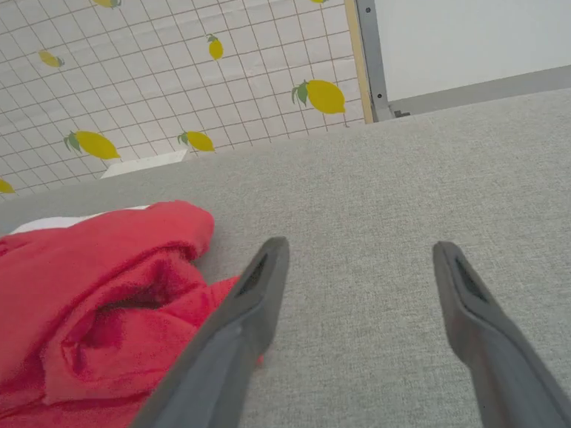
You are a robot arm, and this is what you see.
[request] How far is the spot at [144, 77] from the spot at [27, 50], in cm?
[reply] 24 cm
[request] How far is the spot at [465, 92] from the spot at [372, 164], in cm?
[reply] 86 cm
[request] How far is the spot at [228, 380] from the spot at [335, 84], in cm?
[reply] 84 cm
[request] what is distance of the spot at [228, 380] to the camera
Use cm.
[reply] 7 cm
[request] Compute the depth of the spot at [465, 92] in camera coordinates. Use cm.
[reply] 98 cm
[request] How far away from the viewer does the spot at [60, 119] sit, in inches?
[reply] 38 in
